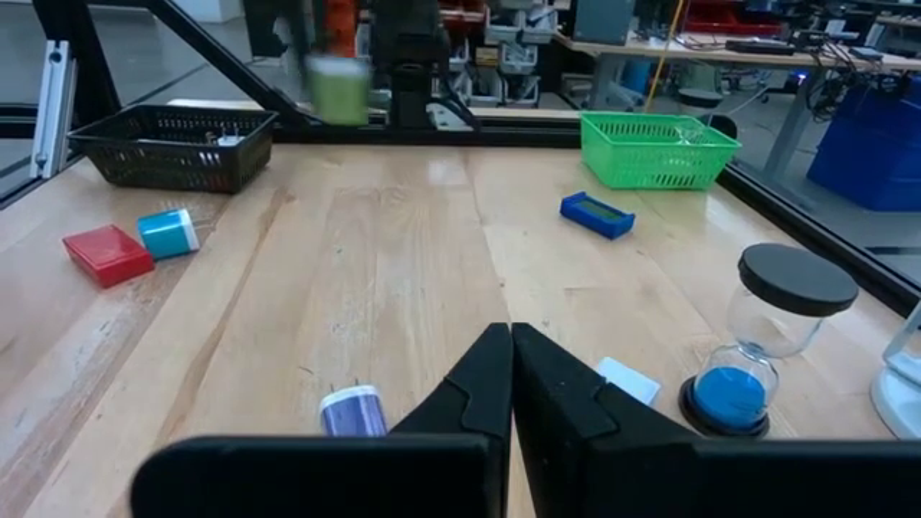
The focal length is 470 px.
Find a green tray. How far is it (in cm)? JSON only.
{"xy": [648, 151], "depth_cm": 49.3}
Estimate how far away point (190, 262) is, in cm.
35.7
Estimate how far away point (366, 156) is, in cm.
56.4
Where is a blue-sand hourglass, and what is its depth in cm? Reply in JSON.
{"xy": [795, 289], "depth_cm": 19.9}
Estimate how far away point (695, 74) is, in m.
3.542
